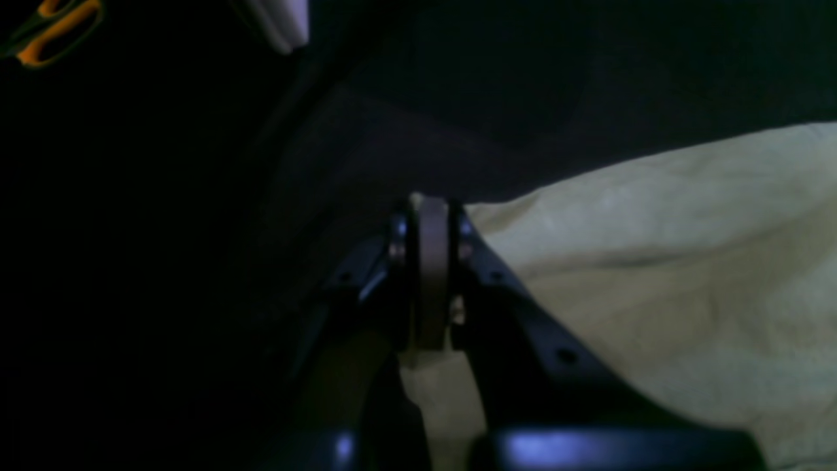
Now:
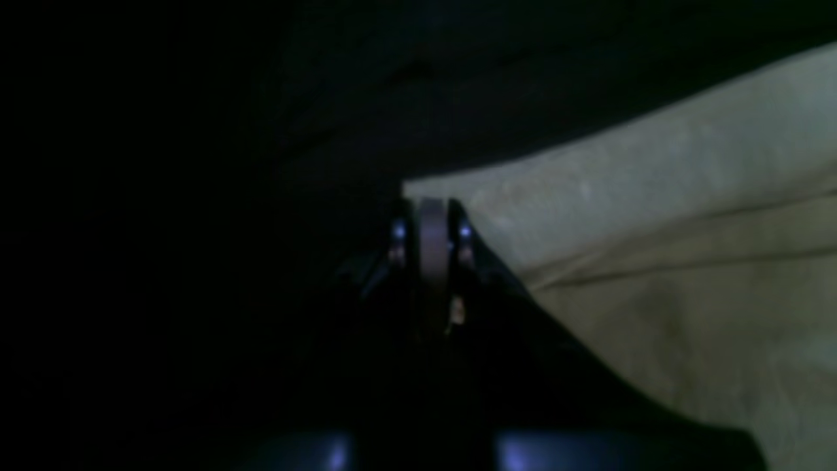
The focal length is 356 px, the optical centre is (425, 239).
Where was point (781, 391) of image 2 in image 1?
out of view
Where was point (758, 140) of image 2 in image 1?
[692, 375]
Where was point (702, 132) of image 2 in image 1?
[648, 362]
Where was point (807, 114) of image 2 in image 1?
[729, 358]
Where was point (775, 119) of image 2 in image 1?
[705, 359]
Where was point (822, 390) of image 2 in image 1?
out of view
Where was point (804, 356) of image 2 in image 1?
out of view
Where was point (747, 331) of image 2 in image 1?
out of view
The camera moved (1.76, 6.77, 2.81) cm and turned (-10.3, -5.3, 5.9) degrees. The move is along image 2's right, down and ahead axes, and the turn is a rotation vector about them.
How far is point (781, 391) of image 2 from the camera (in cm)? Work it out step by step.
In image 1: out of view, so can't triangulate
Depth ~ 16.0 cm
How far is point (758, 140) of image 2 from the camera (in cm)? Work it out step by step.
In image 1: (692, 375)
Lens distortion: small
Corrected for the turn = (692, 375) rotated by (10.3, 5.3, -5.9) degrees = (743, 283)
Shift in y = 283 - 140 = 143 px
Pixels from centre = 283 - 239 = 44 px
Depth = (focal length * move down - pixels from centre * move ahead) / shift = (356 * 6.77 - 44 * 2.81) / 143 = (2410.12 - 123.64) / 143 = 2286.48 / 143 = 16.0 cm
